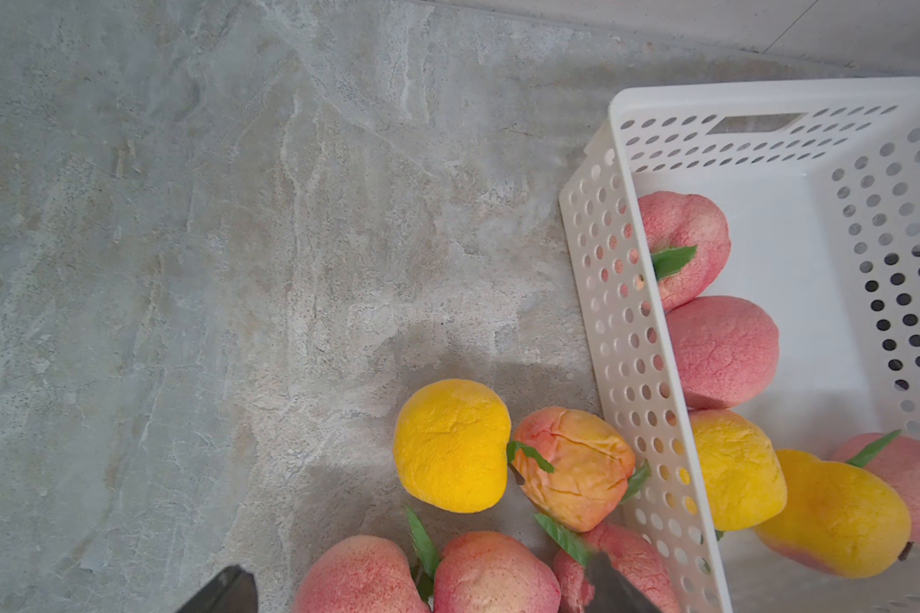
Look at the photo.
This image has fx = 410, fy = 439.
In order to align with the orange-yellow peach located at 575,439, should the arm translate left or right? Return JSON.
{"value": "right"}
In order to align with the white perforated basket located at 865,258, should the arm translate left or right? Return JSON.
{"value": "right"}
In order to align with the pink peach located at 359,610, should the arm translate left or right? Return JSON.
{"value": "left"}
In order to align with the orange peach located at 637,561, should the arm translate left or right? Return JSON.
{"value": "right"}
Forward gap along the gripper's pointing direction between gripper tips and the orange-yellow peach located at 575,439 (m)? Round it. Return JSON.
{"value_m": 0.12}
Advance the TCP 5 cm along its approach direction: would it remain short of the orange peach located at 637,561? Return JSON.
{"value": true}
